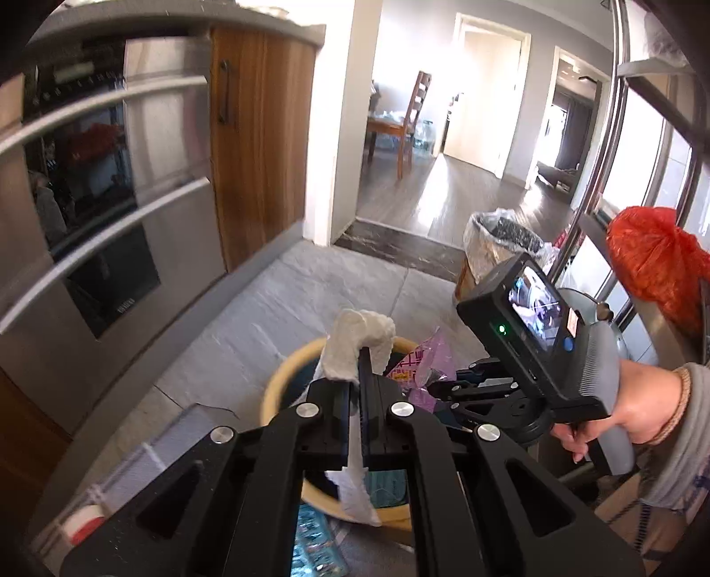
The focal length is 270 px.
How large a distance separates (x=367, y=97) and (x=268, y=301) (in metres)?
0.842

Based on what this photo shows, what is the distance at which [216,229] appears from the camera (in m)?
0.594

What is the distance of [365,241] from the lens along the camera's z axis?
1113 mm

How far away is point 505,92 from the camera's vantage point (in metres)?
2.268

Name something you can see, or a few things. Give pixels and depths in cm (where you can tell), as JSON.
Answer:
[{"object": "red bag", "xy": [652, 266]}, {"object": "crumpled white paper towel", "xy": [355, 346], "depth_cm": 11.9}, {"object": "wooden cabinet", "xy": [262, 133], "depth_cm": 60.4}, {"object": "wrapper", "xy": [417, 364], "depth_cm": 23.6}]

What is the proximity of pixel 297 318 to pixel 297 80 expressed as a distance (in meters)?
0.711

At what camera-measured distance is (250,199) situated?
676 millimetres

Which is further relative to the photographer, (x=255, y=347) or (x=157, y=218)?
(x=255, y=347)

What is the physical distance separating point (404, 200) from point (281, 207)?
941mm

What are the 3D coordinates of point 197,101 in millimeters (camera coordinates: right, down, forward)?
(-300, -371, 374)

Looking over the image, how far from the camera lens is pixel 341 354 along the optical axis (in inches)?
4.58

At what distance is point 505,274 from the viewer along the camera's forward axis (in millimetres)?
152

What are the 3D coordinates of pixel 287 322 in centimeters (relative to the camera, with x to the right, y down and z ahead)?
(-17.4, 8.3, 73.6)

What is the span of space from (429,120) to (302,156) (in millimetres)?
2604

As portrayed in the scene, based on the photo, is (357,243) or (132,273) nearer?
(132,273)

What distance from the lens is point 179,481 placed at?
46 mm

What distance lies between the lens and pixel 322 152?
0.838 m

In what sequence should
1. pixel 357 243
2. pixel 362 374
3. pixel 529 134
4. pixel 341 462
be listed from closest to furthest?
pixel 341 462 → pixel 362 374 → pixel 357 243 → pixel 529 134
